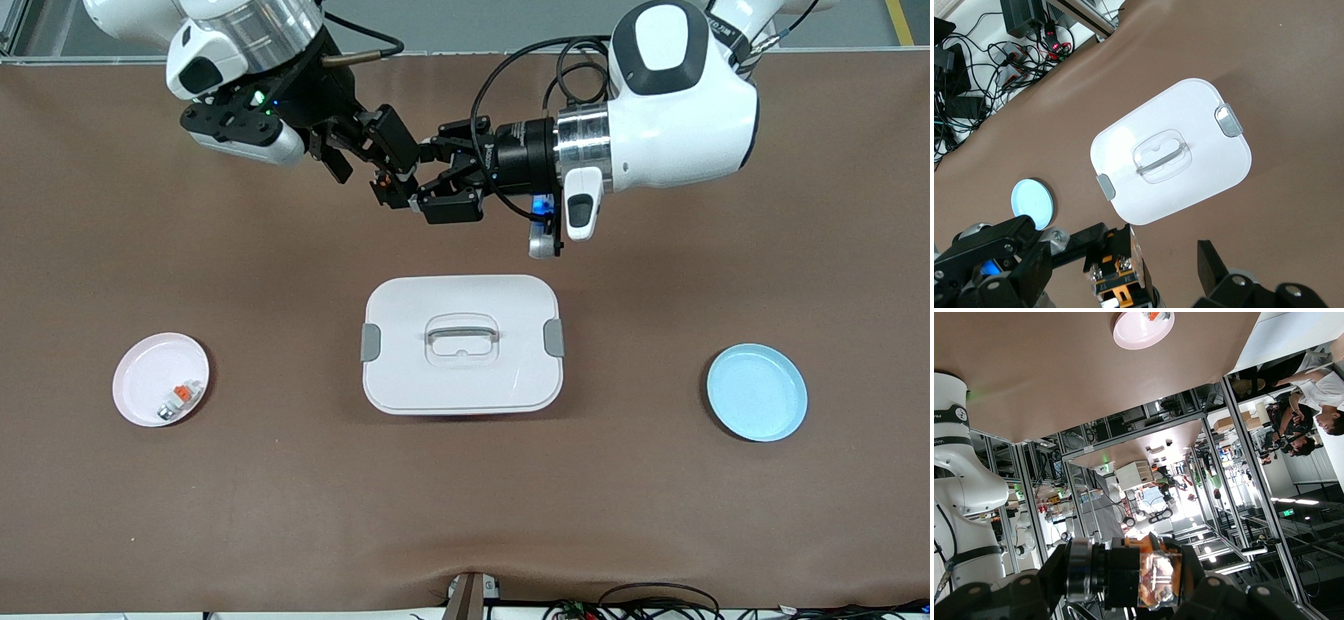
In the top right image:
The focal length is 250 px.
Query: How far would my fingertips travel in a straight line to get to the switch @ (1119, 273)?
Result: 3.7cm
